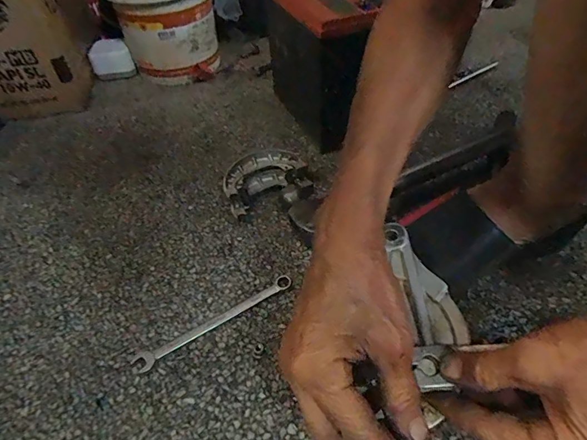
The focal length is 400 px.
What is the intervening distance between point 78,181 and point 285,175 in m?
0.28

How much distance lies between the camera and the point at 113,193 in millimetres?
510

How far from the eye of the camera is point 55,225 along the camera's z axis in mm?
479

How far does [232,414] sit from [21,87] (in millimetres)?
601

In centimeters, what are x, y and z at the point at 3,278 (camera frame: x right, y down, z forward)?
(-31.1, 6.3, 43.1)

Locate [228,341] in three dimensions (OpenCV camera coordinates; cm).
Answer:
(-5.8, 10.9, 36.1)

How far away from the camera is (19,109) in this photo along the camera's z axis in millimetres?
634

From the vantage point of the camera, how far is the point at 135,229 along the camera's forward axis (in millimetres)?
468

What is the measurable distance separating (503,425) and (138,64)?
0.75 meters

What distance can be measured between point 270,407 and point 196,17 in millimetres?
605

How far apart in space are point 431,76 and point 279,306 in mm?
236

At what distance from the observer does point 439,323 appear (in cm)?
30.4

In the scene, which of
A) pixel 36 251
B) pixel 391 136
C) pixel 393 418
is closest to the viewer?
pixel 393 418

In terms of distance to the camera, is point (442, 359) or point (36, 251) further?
point (36, 251)

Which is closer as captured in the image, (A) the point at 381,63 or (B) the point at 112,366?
(A) the point at 381,63

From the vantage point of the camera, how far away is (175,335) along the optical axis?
369mm

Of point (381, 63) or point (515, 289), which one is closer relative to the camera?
point (381, 63)

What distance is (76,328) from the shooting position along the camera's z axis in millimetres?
383

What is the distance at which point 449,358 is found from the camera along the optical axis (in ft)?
0.84

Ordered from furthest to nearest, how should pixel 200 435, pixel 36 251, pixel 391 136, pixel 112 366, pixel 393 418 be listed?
pixel 36 251 → pixel 112 366 → pixel 200 435 → pixel 391 136 → pixel 393 418

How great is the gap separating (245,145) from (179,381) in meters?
0.34

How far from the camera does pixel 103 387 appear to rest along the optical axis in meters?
0.34

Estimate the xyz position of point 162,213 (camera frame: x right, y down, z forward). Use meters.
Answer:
(-0.158, -0.008, 0.485)
